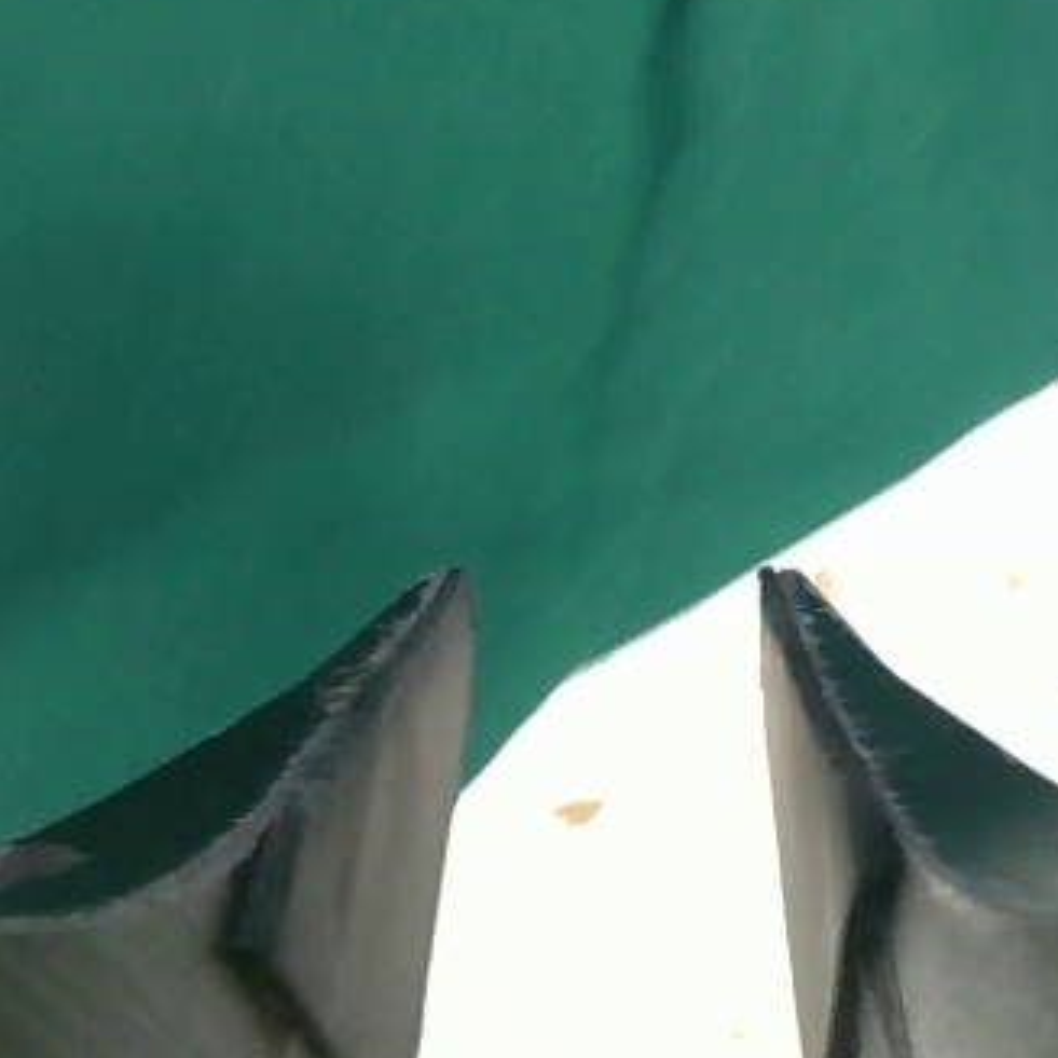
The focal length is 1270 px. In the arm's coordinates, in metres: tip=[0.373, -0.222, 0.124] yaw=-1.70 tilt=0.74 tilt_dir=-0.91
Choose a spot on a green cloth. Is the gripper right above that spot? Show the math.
Green cloth: at (318, 98)
Where the gripper would land: (374, 385)
Gap right in the image ≈ -0.006 m
Gap up in the image ≈ 0.049 m
Image right, in the arm's axes = (cos(yaw), sin(yaw)) = (cos(-1.70), sin(-1.70)) = (-0.129, -0.992)
Image up, in the arm's axes = (-sin(yaw), cos(yaw)) = (0.992, -0.129)
Move = gap right · image right + gap up · image up = -0.006 · (-0.129, -0.992) + 0.049 · (0.992, -0.129) = (0.049, 0.000) m
Goal = tip + move = (0.373, -0.222) + (0.049, 0.000) = (0.422, -0.222) m
Length of the move = √(0.049² + 0.000²) = 0.049 m
Lined up (within 0.02 m)? 0.049 ≥ 0.02, so no
